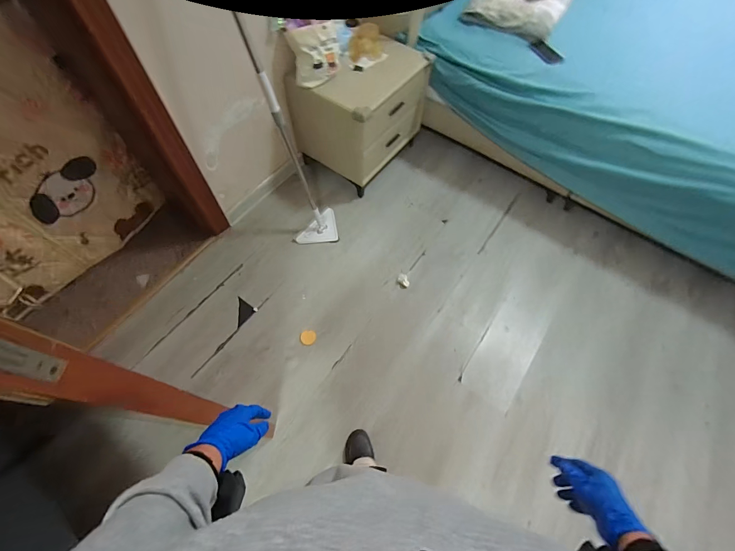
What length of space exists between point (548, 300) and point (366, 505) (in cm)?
137.3

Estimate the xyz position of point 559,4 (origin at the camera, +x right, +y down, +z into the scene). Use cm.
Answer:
(78.3, -110.5, 137.4)

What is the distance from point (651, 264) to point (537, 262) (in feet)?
1.595

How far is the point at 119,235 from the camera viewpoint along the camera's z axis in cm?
140.1

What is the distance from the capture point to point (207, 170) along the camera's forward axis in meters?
1.266

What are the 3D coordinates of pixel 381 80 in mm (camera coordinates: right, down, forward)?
(56, -766, 1324)

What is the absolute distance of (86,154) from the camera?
1.148 metres

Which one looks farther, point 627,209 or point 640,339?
point 627,209

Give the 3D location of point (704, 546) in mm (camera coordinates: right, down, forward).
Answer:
(1035, 835, 1038)

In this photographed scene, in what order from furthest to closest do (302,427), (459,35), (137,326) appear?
(459,35) → (137,326) → (302,427)

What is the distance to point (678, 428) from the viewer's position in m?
1.164

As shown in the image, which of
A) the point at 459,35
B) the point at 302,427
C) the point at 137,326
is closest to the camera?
the point at 302,427

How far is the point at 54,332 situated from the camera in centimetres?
121.1

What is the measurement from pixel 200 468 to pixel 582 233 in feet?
5.717

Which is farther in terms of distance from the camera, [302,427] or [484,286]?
[484,286]

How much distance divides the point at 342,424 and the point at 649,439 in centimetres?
105.7

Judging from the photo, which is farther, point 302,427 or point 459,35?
point 459,35

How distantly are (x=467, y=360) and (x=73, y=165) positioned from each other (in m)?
1.530

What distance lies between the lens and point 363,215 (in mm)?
1551

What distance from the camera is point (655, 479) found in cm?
111.4

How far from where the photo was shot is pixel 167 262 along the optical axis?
4.816 ft

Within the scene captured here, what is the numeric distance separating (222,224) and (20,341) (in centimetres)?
125.5

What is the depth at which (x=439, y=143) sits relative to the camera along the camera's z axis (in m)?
1.665
